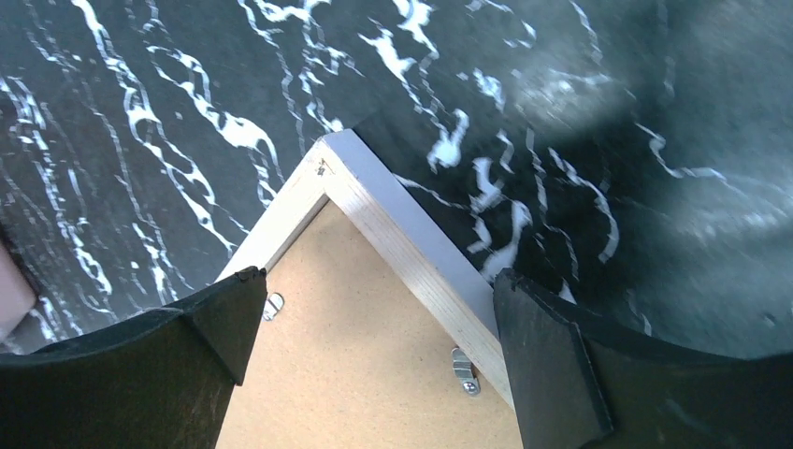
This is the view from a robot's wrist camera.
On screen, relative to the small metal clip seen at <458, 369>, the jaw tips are higher.
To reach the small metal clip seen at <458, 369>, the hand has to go right.
